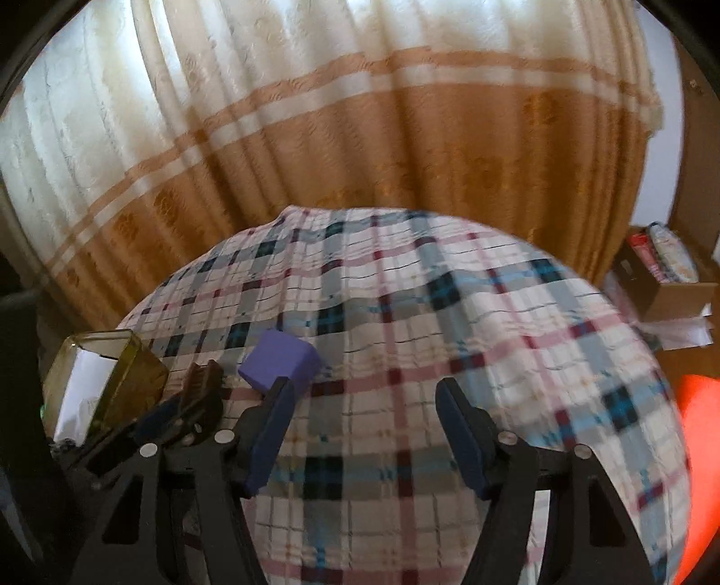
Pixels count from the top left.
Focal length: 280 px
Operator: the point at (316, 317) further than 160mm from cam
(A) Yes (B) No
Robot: A
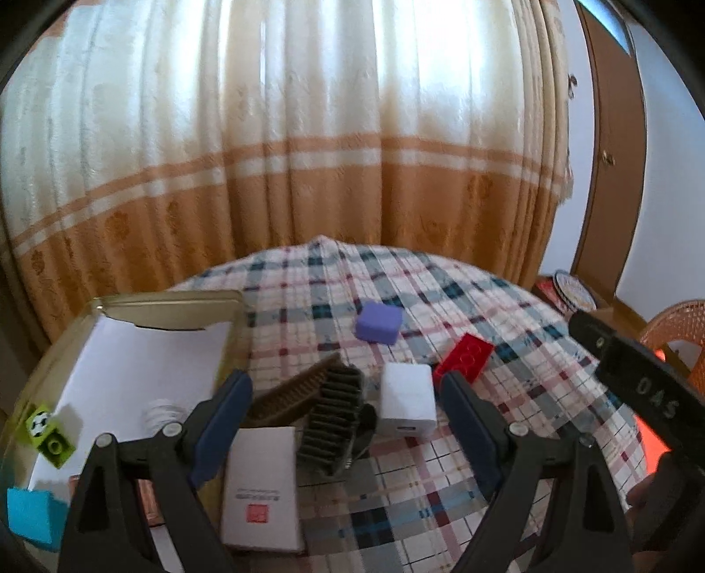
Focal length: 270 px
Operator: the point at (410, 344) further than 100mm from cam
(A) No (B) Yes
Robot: B
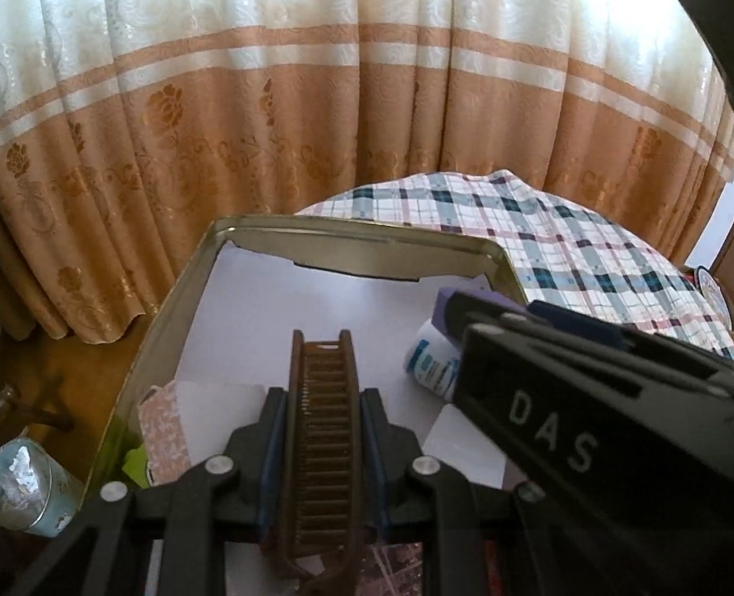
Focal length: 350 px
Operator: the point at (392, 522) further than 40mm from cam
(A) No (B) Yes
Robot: B
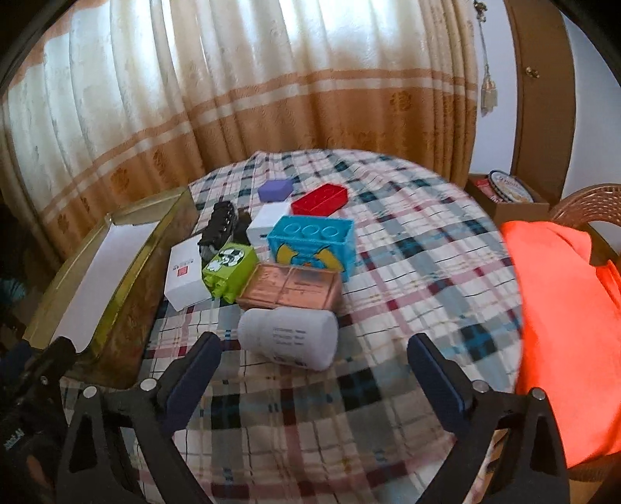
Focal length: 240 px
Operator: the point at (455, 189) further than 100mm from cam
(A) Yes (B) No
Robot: A
